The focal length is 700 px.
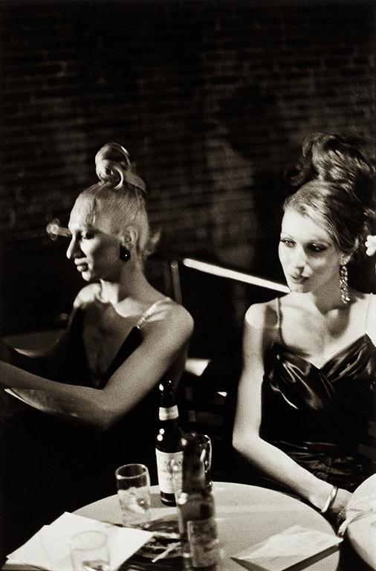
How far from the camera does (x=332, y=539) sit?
1999mm

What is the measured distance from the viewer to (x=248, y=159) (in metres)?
2.46

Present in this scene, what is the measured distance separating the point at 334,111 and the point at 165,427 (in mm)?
1224

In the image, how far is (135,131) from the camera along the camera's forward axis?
2.44 m

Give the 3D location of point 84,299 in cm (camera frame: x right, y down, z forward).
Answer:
(-38, 5, 255)

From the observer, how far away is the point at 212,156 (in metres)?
2.46

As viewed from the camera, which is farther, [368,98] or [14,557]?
[368,98]

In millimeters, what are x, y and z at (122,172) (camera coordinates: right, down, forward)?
(-230, -393, 2461)

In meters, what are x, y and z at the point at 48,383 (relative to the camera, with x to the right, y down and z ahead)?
(-0.50, 0.35, 2.51)

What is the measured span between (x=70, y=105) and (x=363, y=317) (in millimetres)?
1219

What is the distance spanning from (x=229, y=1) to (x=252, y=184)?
24.2 inches

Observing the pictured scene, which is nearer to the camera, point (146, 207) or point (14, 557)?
point (14, 557)

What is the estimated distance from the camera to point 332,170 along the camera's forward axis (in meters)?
2.26

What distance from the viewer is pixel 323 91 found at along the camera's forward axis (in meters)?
2.42

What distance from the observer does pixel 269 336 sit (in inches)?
94.8

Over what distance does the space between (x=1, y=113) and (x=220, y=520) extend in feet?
5.00

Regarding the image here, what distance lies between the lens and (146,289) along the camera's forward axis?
8.25 ft

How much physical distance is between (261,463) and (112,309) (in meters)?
0.75

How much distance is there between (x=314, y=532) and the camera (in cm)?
205

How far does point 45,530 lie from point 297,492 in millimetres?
840
